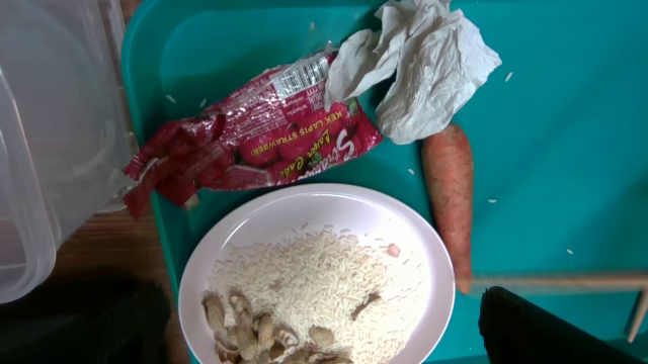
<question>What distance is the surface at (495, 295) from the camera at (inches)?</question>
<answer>3.5 in</answer>
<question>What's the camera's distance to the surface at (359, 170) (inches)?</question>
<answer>8.4 in</answer>
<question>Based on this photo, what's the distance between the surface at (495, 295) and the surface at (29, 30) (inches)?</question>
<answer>9.6 in</answer>
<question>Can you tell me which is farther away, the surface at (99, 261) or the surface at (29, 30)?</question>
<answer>The surface at (99, 261)</answer>
